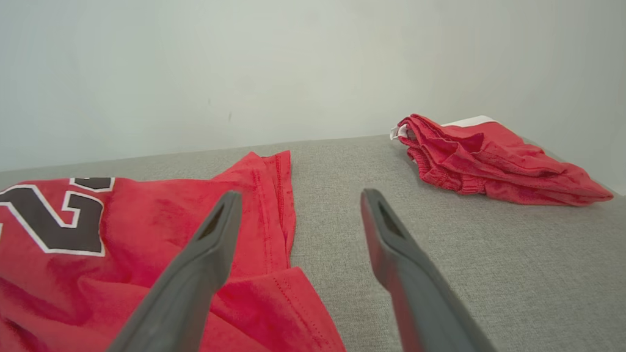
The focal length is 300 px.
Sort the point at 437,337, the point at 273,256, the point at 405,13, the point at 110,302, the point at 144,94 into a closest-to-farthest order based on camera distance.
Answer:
the point at 437,337
the point at 110,302
the point at 273,256
the point at 405,13
the point at 144,94

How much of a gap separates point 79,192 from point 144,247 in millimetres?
60

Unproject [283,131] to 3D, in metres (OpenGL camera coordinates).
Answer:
(-0.060, 0.091, -0.606)

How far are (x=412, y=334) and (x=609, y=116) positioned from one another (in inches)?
32.00

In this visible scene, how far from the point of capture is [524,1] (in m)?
0.51

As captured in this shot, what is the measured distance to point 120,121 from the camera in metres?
0.59

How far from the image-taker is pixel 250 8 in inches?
20.07

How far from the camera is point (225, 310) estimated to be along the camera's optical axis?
7.07 inches

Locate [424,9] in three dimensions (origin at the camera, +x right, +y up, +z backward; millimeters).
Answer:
(190, 284, -516)

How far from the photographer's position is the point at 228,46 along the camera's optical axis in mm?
535

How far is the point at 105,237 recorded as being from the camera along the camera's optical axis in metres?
0.19

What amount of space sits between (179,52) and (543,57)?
66.5 cm

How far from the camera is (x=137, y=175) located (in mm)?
368

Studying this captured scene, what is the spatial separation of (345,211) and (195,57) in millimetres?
436

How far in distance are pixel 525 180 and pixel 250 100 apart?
46.7 cm

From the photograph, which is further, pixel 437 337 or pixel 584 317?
pixel 584 317

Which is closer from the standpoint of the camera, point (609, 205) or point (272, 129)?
point (609, 205)

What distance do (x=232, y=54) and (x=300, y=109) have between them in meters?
0.16

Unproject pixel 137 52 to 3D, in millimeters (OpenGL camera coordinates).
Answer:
(-314, 221, -535)

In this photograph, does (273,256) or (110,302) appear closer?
(110,302)

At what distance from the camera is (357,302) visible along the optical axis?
0.640 feet

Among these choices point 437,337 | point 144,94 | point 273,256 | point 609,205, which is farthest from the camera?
point 144,94

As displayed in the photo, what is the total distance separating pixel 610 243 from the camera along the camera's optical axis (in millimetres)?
229
